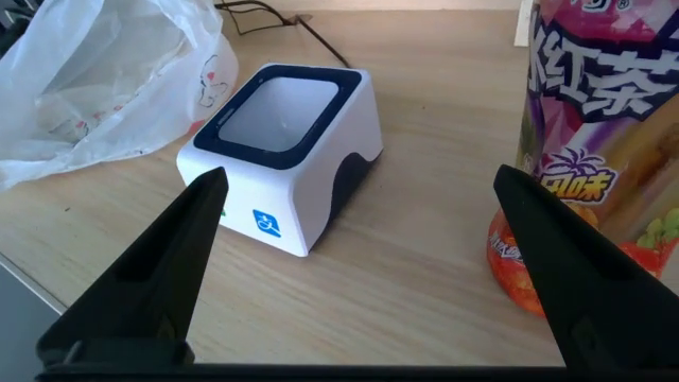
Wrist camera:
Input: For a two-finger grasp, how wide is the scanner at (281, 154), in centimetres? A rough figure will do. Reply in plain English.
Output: To fit around the scanner at (281, 154), the fingers should spread 10 cm.
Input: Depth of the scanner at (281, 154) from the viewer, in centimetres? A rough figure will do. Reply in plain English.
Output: From the lens, the scanner at (281, 154) is about 19 cm away.
